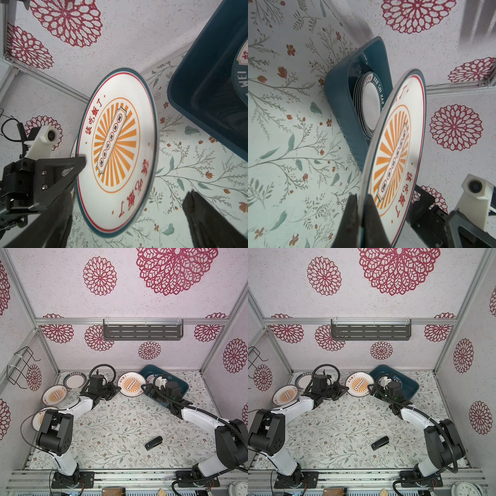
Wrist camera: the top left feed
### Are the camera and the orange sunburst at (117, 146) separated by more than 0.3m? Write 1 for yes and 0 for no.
0

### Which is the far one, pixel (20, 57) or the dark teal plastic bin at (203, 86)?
pixel (20, 57)

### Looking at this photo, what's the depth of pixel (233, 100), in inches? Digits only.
8.9

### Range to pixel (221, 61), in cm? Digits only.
26.1

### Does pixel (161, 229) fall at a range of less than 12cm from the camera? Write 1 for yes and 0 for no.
0

